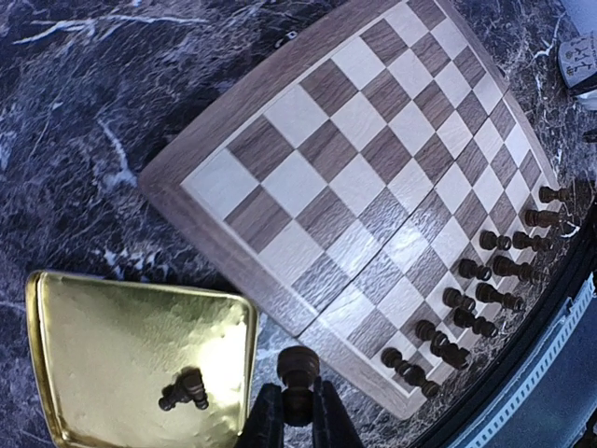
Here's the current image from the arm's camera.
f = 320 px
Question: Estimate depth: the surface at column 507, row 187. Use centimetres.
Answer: Approximately 23.8 centimetres.

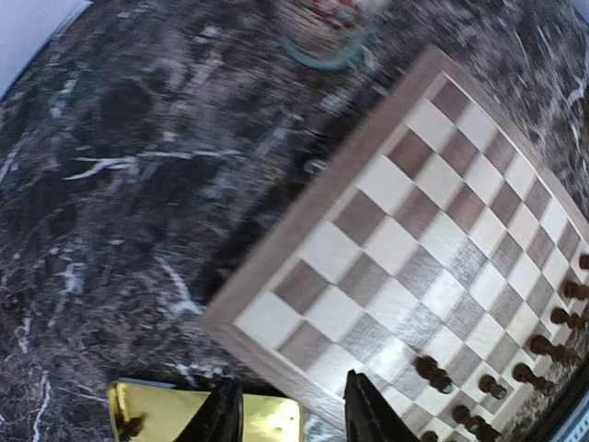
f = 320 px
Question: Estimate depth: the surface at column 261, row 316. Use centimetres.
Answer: Approximately 20.8 centimetres.

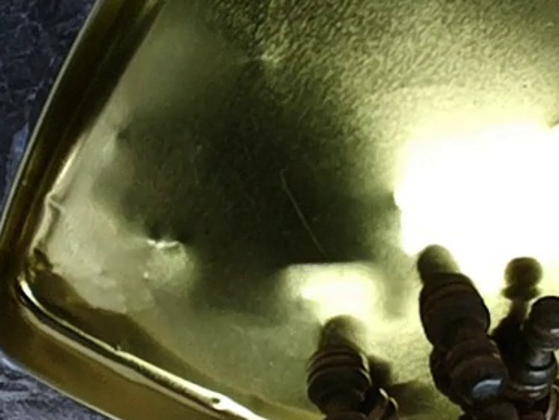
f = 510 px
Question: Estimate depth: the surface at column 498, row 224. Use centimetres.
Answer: Approximately 10.5 centimetres.

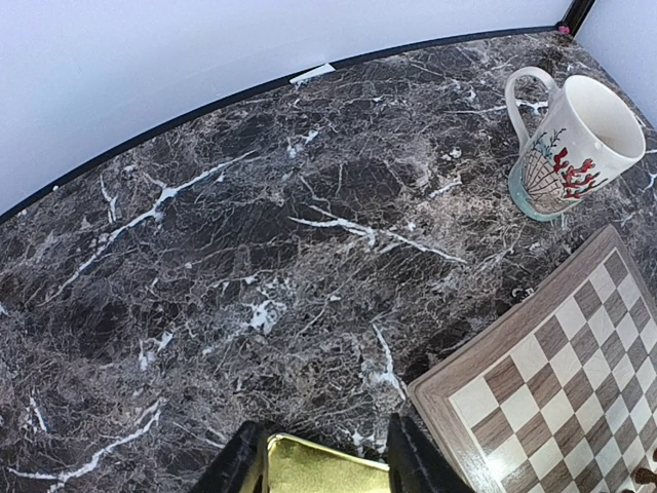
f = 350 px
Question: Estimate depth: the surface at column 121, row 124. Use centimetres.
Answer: Approximately 35.9 centimetres.

